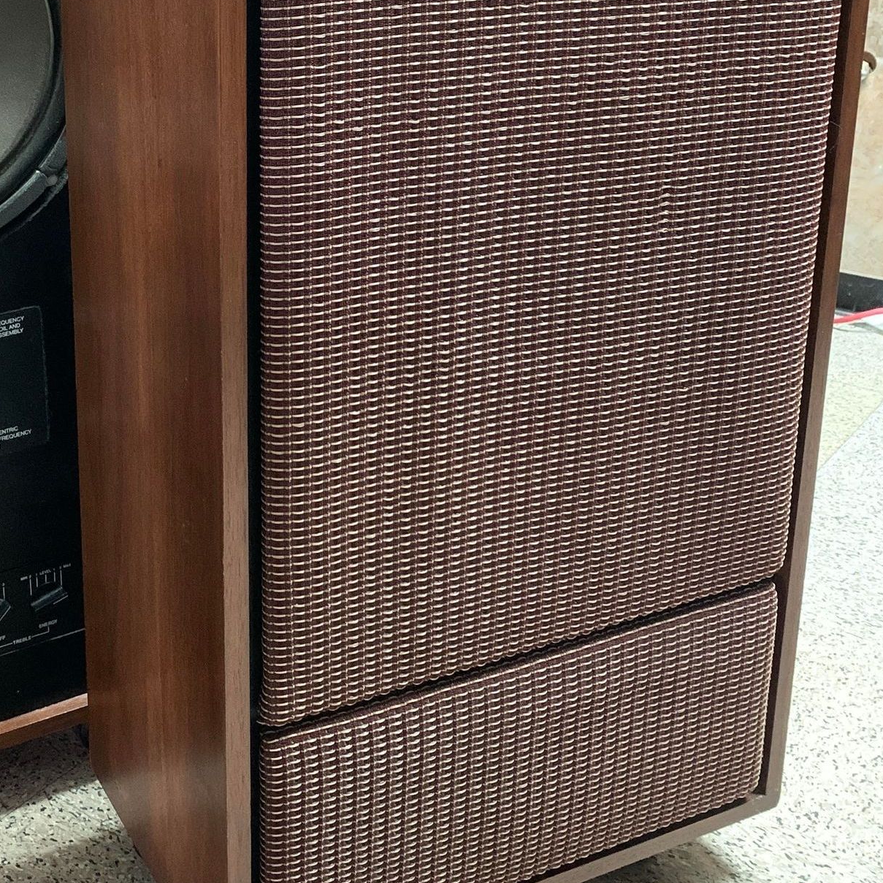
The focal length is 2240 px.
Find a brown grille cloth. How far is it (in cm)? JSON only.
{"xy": [533, 171], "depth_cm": 140.2}
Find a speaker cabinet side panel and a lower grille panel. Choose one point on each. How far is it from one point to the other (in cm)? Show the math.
Speaker cabinet side panel: at (158, 274), depth ≈ 145.6 cm
Lower grille panel: at (507, 775), depth ≈ 154.0 cm
Difference in the image plane ≈ 41.7 cm
Depth difference = 154.0 - 145.6 = 8.4 cm
Straight-line distance = √(difference in the image plane² + depth difference²) = √(41.7² + 8.4²) = 42.5 cm
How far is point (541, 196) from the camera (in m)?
1.410
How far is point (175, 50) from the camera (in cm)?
137.6
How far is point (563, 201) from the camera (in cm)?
141.8
